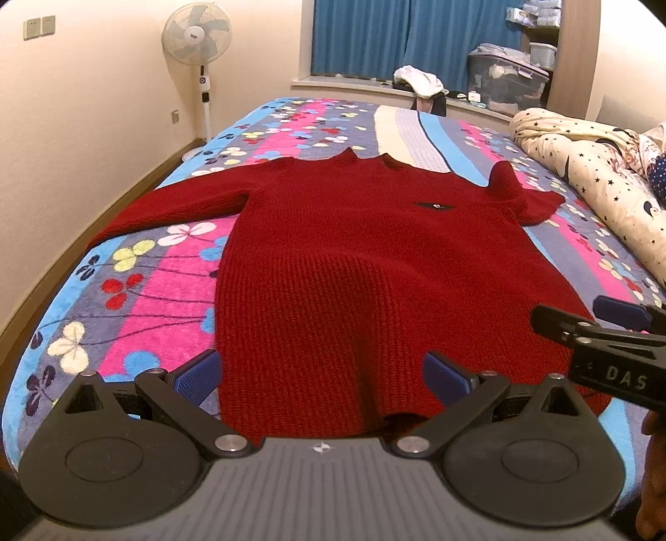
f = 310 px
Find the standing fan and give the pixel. (200, 46)
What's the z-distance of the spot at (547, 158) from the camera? Roughly 961mm.
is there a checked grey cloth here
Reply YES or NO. NO.
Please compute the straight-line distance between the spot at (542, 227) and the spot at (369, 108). ~1049mm
